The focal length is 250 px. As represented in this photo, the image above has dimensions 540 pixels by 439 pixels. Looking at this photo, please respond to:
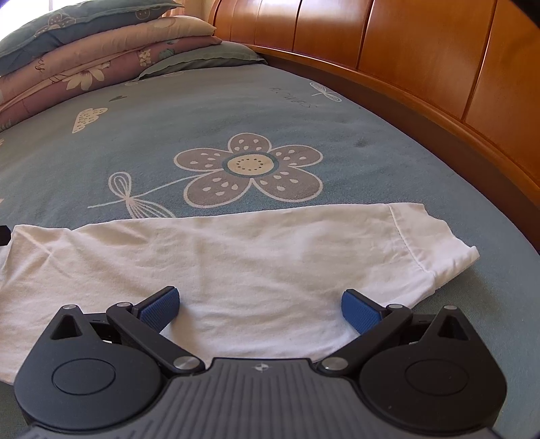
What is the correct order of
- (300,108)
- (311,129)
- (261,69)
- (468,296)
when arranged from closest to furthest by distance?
(468,296), (311,129), (300,108), (261,69)

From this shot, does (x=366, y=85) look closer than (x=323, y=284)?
No

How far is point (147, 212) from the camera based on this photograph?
20.1 centimetres

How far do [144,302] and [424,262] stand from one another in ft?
0.597

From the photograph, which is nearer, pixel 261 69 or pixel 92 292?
pixel 92 292

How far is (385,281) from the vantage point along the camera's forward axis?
154 millimetres

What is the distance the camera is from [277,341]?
128 mm

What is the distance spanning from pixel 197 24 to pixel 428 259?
87.4 centimetres

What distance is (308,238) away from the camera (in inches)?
7.06

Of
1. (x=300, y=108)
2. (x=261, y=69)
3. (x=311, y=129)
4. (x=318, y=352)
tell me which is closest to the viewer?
(x=318, y=352)

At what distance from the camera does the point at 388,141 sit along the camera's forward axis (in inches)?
12.81

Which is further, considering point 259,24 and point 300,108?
point 259,24

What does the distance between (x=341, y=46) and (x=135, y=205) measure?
0.541 m

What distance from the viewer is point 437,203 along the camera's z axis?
0.744ft

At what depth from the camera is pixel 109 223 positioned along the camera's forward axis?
179mm

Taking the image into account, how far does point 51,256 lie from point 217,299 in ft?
0.475

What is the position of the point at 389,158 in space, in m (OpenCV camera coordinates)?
(0.163, -0.094, 0.283)

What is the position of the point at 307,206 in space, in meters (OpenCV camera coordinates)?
(0.036, -0.020, 0.201)

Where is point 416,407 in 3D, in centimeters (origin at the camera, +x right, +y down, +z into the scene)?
(3.2, 3.6, 3.5)

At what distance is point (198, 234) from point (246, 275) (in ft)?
0.163

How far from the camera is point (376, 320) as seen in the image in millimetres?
95

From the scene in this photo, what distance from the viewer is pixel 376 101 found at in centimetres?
40.5

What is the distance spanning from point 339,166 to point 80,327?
0.866 ft
